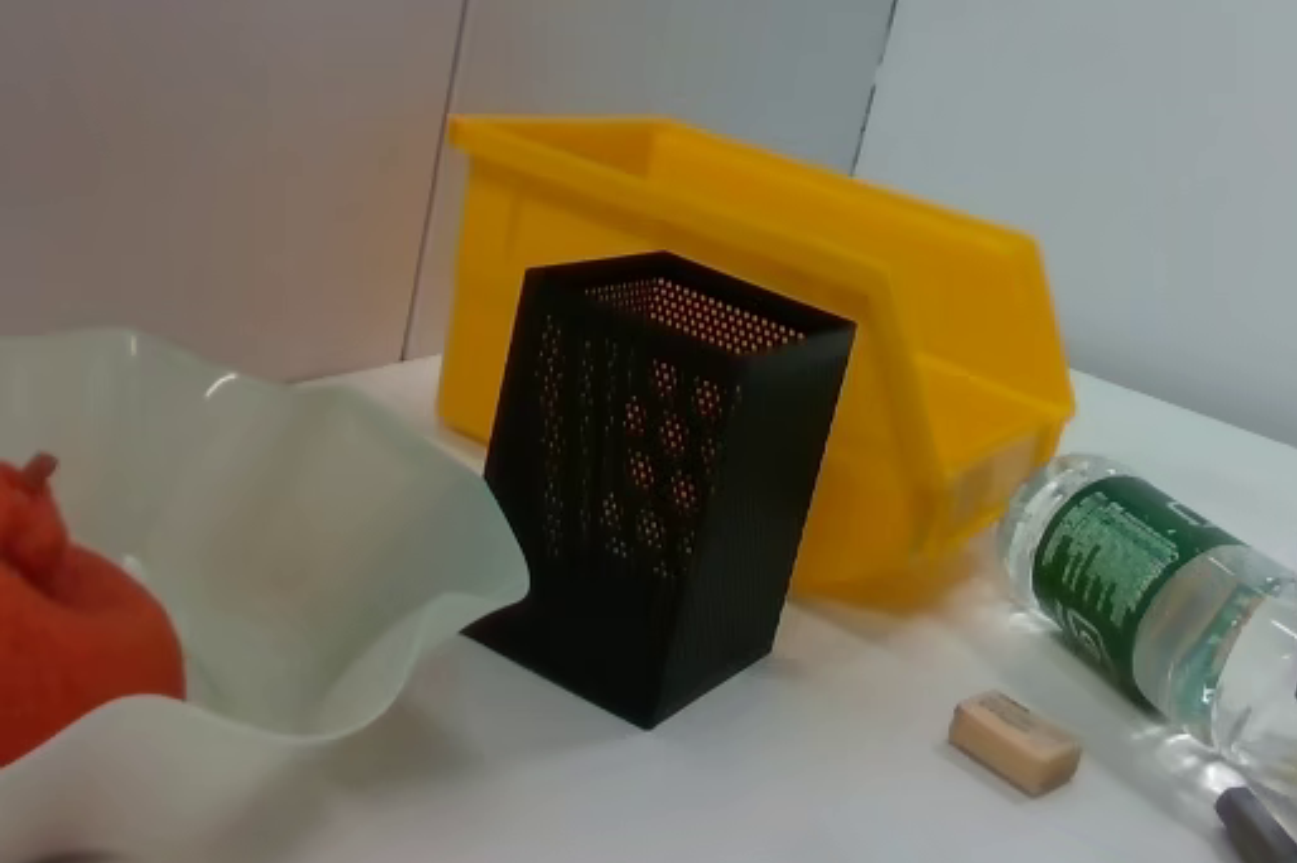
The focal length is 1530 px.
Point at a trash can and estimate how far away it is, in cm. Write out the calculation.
Position in the image: (758, 296)
Endpoints: (584, 696), (701, 265)
Size in pixels = sqrt((701 - 584)^2 + (696 - 265)^2) = 447 px
Physical size: about 13.3 cm
Depth = focal length * physical size / size in pixels = 1530 * 13.3 / 447 = 45.5 cm
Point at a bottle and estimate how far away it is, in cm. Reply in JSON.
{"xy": [1151, 596], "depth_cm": 47.9}
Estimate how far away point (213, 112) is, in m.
0.531
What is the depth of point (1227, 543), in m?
0.494
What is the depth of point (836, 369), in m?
0.446
